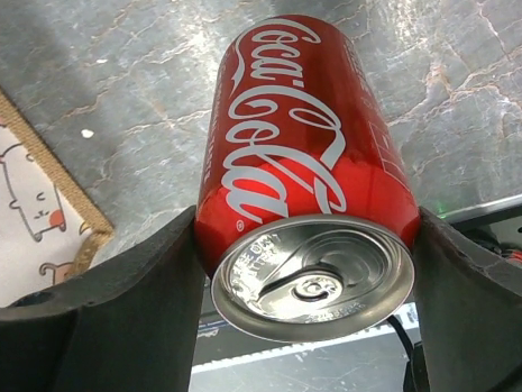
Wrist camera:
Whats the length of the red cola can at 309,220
around 11.2 centimeters
